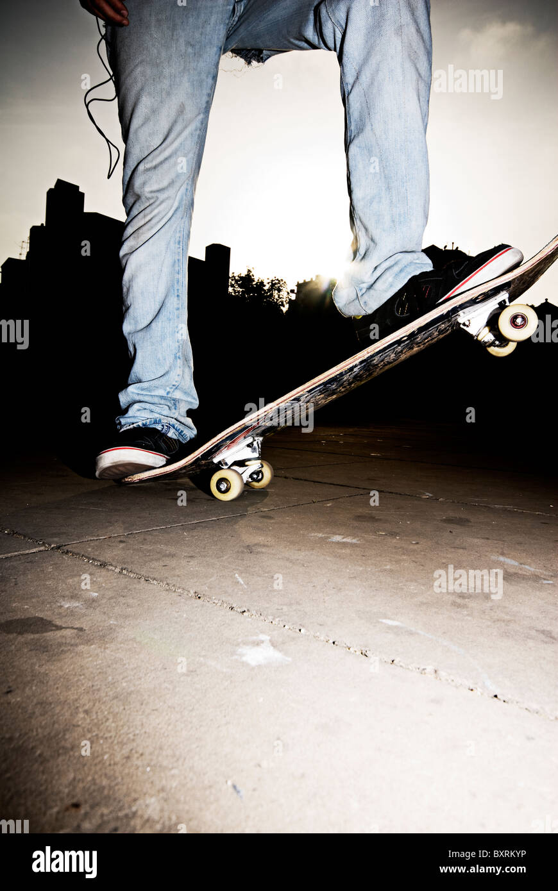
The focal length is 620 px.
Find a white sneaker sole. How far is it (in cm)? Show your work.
Position in the image: (489, 271)
Endpoints: (438, 301), (521, 251)
Apparent size = sqrt((521 - 438)^2 + (301 - 251)^2) = 97 px
Physical size ≈ 13.6 cm
Distance from the camera = focal length * physical size / apparent size = 620 * 13.6 / 97 = 86.9 cm
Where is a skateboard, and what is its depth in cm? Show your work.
Position in the image: (356, 370)
Endpoints: (120, 481), (555, 257)
Apparent size = sqrt((555 - 120)^2 + (481 - 257)^2) = 489 px
Physical size ≈ 74.6 cm
Distance from the camera = focal length * physical size / apparent size = 620 * 74.6 / 489 = 94.6 cm
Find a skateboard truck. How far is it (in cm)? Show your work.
Position in the image: (507, 324)
Endpoints: (457, 322), (537, 324)
Apparent size = sqrt((537 - 457)^2 + (324 - 322)^2) = 80 px
Physical size ≈ 11.8 cm
Distance from the camera = focal length * physical size / apparent size = 620 * 11.8 / 80 = 91.5 cm
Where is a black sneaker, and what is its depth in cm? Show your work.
Position in the image: (436, 287)
Endpoints: (357, 331), (516, 248)
Apparent size = sqrt((516 - 357)^2 + (331 - 248)^2) = 179 px
Physical size ≈ 25.6 cm
Distance from the camera = focal length * physical size / apparent size = 620 * 25.6 / 179 = 88.7 cm
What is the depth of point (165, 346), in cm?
98.4
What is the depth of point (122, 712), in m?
0.441
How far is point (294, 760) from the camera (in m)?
0.411
